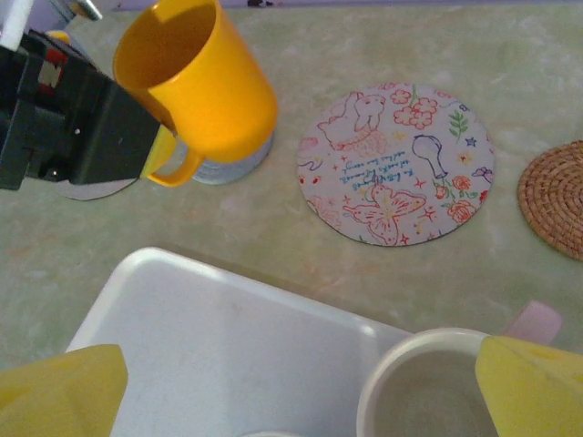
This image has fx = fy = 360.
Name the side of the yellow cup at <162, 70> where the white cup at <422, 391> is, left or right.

right

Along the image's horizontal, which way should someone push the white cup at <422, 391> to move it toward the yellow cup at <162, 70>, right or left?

left

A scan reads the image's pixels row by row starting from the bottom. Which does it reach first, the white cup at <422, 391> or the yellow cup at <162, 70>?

the white cup

